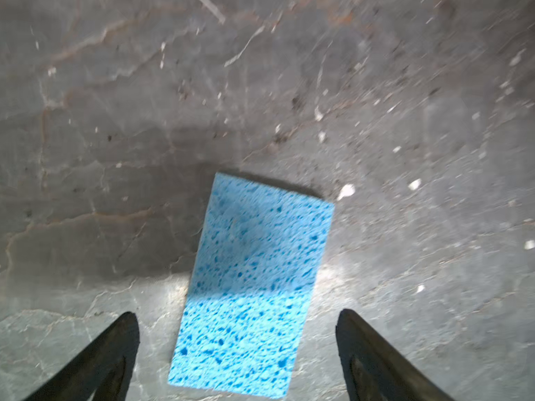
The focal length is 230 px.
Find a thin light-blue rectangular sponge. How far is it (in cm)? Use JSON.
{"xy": [265, 229], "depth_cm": 13.7}
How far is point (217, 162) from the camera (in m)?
0.15
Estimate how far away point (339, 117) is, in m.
0.15
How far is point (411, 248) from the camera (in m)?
0.17
